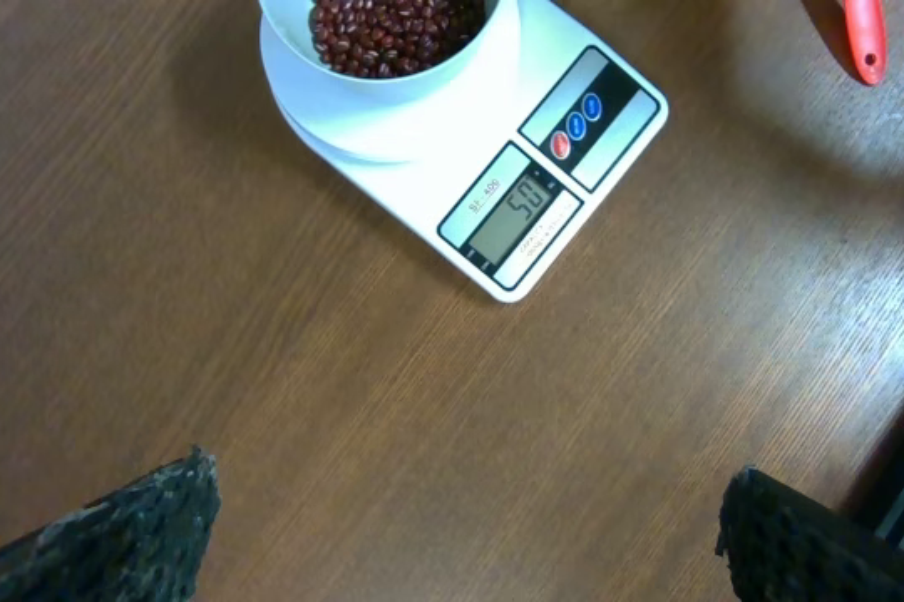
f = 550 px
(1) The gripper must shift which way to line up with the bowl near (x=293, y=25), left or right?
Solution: left
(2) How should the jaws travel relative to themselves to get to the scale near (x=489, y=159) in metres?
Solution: right 0.007, up 0.009, forward 0.240
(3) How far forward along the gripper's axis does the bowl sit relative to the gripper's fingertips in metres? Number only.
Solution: 0.230
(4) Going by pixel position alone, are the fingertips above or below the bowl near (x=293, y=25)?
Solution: below
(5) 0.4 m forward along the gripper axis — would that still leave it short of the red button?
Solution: no
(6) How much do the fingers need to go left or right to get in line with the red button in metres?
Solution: right 0.048
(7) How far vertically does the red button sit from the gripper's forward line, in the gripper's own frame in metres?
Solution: up 0.017
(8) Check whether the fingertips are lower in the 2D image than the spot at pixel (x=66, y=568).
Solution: no
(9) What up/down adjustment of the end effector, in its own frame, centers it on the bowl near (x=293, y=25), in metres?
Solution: up 0.077
